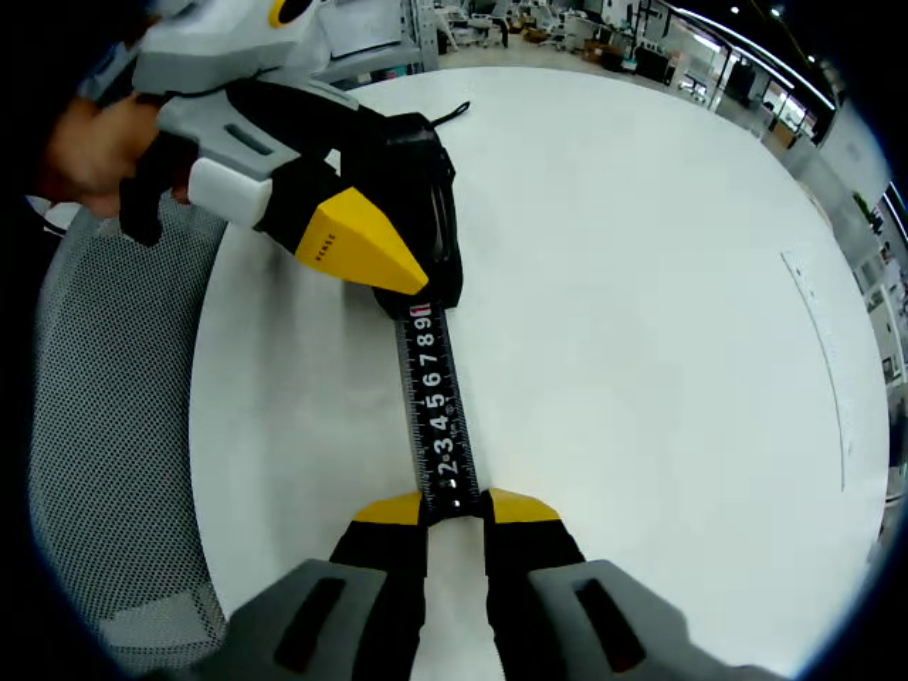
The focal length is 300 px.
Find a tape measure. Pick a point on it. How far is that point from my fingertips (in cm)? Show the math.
Where the fingertips would meet: pixel (467, 488), depth: about 12.5 cm
Tape measure: pixel (446, 471), depth: about 11.5 cm
Forward = object depth - fingertip depth = 11.5 - 12.5 = -1.0 cm
Right of the fingertips: about -0.9 cm
Down from the fingertips: about -1.3 cm
Straight-line distance = sqrt(forward^2 + right^2 + down^2) = sqrt((-1.0)^2 + (-0.9)^2 + (-1.3)^2) = 1.9 cm
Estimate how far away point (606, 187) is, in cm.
19.3
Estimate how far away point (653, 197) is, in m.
0.191
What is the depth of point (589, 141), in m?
0.221
